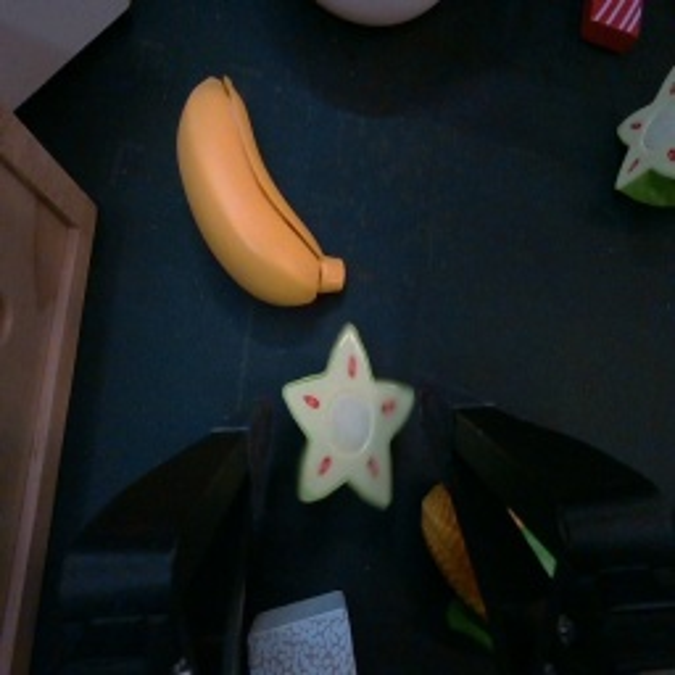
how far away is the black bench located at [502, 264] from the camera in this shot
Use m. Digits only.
0.190
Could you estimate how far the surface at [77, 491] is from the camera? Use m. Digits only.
0.165
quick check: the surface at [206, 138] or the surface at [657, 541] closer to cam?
surface at [657, 541]
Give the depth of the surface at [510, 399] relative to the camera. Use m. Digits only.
0.181
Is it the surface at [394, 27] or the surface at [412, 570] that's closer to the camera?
surface at [412, 570]
